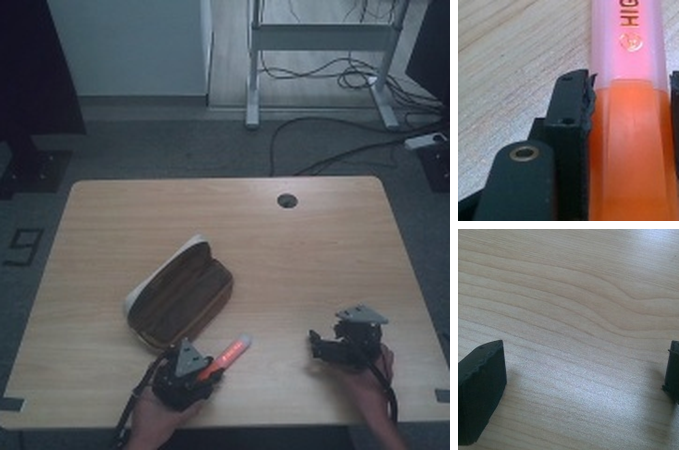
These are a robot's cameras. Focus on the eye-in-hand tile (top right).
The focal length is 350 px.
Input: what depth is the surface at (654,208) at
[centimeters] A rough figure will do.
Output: 8 centimeters from the camera.
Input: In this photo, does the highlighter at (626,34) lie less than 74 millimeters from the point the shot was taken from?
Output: no
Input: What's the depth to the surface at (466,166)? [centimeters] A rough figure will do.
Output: About 11 centimeters.
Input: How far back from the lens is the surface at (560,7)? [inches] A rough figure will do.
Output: That's 5 inches.
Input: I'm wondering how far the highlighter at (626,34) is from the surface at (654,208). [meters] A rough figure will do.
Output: Roughly 0.06 meters in a straight line.
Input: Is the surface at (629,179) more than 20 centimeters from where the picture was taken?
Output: no
